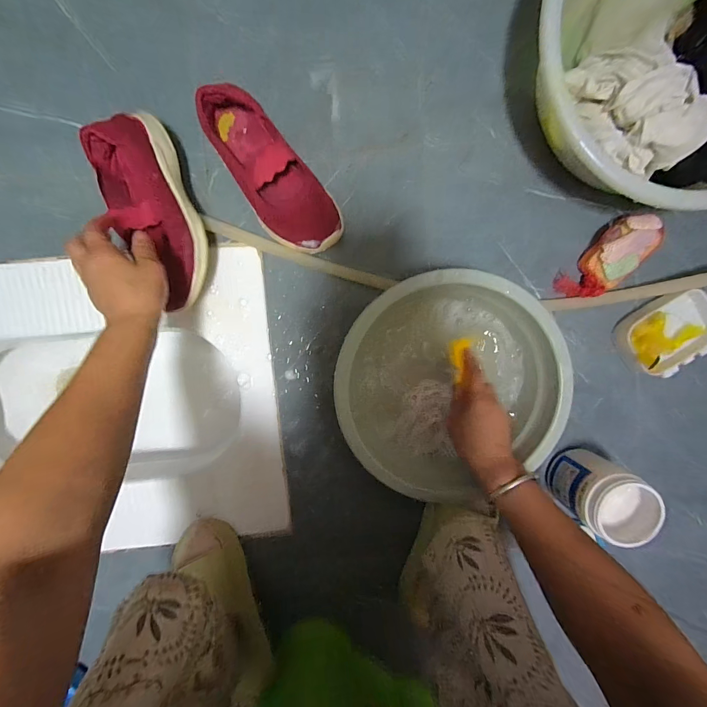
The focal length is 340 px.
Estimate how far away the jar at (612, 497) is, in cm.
47.1
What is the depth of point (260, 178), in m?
0.393
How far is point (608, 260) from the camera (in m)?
0.453
